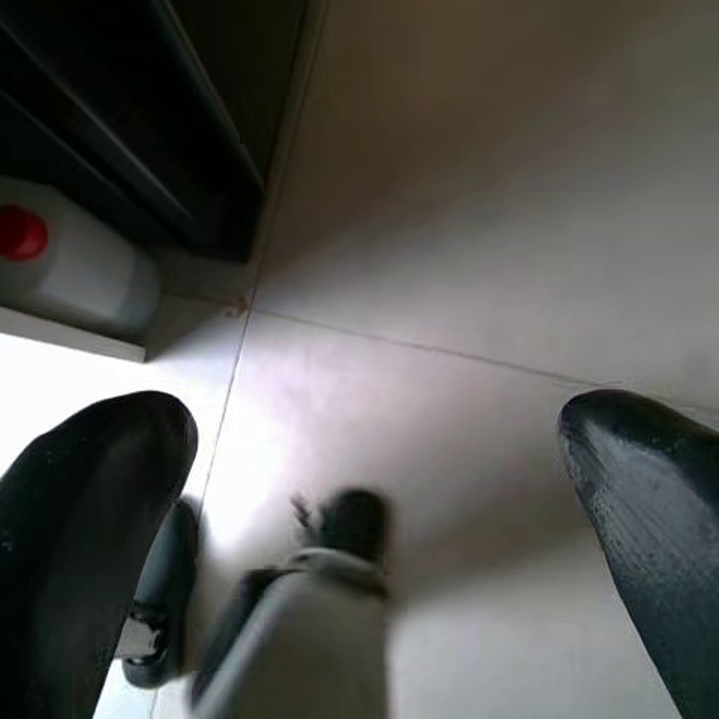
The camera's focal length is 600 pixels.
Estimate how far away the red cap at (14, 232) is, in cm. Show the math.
Actual size ~ 4.4 cm
Endpoints: (14, 205), (14, 261)
Size in pixels = 261 - 205 = 56 px
Depth = focal length * actual size / size in pixels = 600 * 4.4 / 56 = 47.1 cm
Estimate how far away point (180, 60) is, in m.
0.389
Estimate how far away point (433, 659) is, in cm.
64.7
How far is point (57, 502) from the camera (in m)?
0.065
